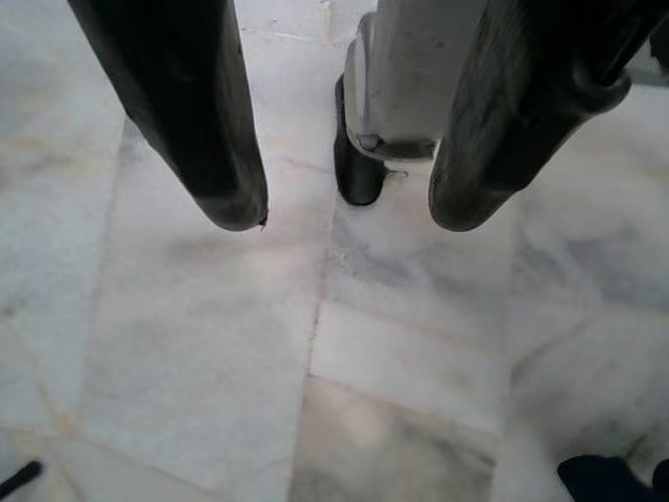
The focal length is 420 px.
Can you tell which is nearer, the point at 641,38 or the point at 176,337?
the point at 641,38

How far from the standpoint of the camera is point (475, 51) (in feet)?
0.232

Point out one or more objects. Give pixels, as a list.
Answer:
- silver leg casing (402,73)

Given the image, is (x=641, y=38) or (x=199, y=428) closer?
(x=641, y=38)

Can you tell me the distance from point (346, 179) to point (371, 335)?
9.27 inches

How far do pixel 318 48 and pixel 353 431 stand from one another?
0.587 meters

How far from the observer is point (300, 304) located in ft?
2.060

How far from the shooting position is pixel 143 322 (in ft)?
2.059

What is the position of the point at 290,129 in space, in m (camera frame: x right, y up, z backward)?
(-0.067, 0.192, -0.627)

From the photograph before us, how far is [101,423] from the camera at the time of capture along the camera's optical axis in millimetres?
624

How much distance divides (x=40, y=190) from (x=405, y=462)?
2.295 ft

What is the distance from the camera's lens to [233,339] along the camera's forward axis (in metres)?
0.627

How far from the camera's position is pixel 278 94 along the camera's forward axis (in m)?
0.627

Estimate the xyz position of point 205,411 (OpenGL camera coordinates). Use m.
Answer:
(-0.197, -0.238, -0.627)

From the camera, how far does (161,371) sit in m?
0.626

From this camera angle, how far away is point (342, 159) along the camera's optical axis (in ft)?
1.932

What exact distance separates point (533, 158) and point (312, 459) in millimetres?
652
